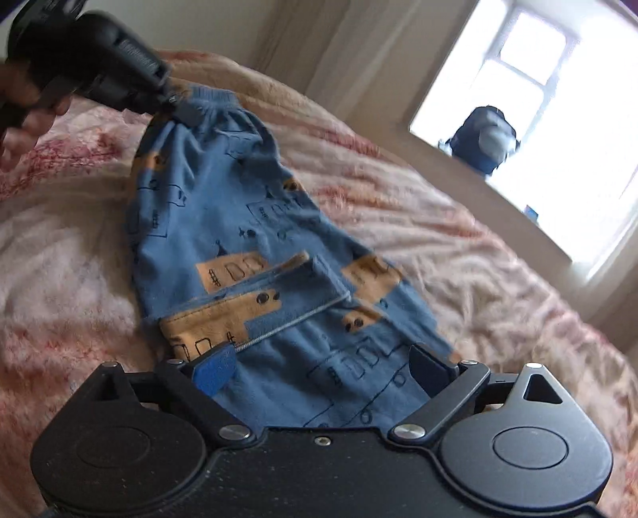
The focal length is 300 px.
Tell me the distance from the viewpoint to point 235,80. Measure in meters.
About 0.524 m

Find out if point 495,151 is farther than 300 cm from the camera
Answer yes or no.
No

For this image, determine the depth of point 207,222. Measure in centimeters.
About 21.8 cm

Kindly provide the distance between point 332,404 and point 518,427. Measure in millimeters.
About 115 mm

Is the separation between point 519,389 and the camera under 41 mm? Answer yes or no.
No

